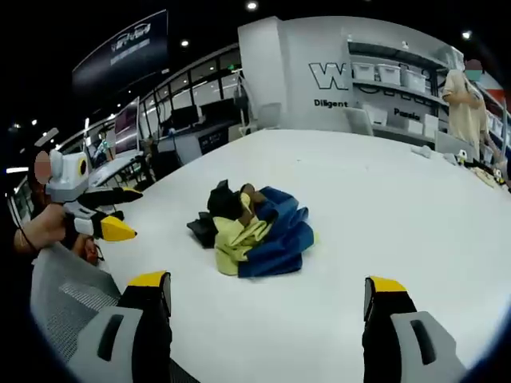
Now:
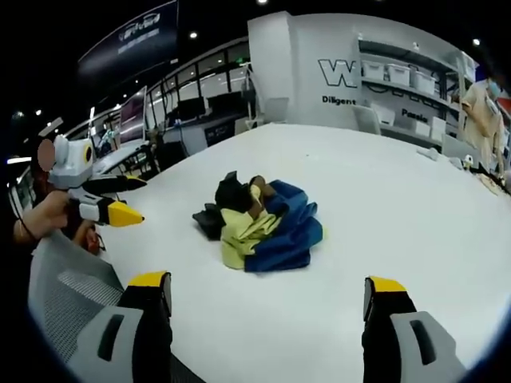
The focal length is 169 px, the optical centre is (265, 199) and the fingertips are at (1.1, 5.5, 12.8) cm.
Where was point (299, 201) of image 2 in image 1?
[289, 206]
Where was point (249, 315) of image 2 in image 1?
[244, 319]
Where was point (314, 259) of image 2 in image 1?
[306, 264]
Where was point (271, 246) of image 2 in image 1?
[262, 251]
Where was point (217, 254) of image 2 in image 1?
[212, 261]
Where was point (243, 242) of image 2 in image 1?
[235, 248]
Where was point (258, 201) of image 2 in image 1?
[248, 209]
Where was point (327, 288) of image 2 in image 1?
[321, 291]
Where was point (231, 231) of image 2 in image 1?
[223, 239]
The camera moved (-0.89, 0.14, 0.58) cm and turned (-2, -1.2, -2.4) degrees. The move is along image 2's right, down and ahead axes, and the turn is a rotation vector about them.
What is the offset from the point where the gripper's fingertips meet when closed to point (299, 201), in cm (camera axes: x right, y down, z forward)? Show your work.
In image 1: (289, 206)
Lens distortion: small
With the camera's turn undone = (289, 206) rotated by (2, 1.2, 2.4) degrees = (292, 201)
Parallax in x = 292 − 299 = -7 px, too small to triangulate
Depth by eye ≈ 22.3 cm
Right of the camera = (x − centre x) × depth ÷ focal length = (299 − 265) × 22.3 ÷ 169 = 4.5 cm
Down from the camera = (y − centre y) × depth ÷ focal length = (201 − 199) × 22.3 ÷ 169 = 0.3 cm
From the fingertips = (right, down, depth) − fingertips = (4.5, 0.3, 22.3) − (1.1, 5.5, 12.8) = (3.4, -5.2, 9.5) cm
Would the fingertips close on that exact spot? no
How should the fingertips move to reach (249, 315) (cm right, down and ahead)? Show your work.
In image 1: (244, 319)
Lens distortion: too large to triangulate
Depth by eye ≈ 15.8 cm
Right of the camera ≈ -1.8 cm
Down from the camera ≈ 13.1 cm
From the fingertips = (right, down, depth) − fingertips = (-1.8, 13.1, 15.8) − (1.1, 5.5, 12.8) = (-2.9, 7.6, 3.0) cm
Would the fingertips close on that exact spot? no
